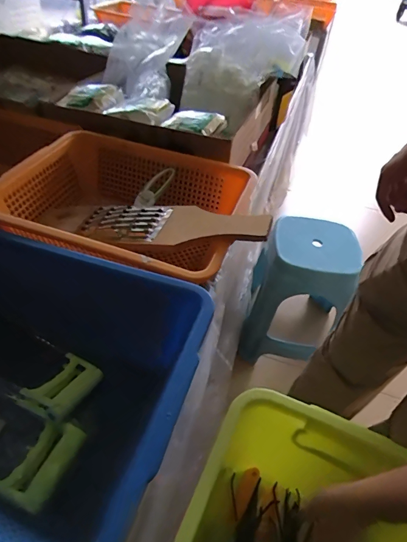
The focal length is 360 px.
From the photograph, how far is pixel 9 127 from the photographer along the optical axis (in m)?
0.776

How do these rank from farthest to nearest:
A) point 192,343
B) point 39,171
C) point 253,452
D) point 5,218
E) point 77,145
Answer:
point 253,452, point 77,145, point 39,171, point 5,218, point 192,343

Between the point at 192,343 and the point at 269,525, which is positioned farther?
the point at 269,525

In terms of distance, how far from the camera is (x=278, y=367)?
1.285m

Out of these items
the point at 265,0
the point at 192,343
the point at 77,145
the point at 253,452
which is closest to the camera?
the point at 192,343

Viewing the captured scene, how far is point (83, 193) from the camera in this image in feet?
2.229

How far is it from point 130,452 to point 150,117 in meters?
0.593

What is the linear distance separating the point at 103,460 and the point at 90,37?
1.534 m

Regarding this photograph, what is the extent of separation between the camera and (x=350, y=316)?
730 mm

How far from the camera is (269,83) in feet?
2.924

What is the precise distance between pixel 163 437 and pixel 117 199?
1.685 ft

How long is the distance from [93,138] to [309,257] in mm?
754

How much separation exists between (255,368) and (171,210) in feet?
2.990

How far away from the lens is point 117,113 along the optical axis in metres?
0.715

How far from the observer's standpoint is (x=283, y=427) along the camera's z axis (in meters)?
0.789

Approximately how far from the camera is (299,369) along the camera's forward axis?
1254mm

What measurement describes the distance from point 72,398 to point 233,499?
49.3 cm

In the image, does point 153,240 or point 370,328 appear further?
point 370,328

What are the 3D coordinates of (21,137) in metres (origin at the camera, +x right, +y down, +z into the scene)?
(-0.420, -0.309, 0.809)

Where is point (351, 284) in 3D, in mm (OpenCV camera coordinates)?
(446, 39, 1094)

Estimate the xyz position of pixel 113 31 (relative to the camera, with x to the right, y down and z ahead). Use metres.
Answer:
(-0.400, -1.066, 1.546)

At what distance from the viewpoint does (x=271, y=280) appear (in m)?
1.185

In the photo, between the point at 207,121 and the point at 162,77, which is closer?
the point at 207,121
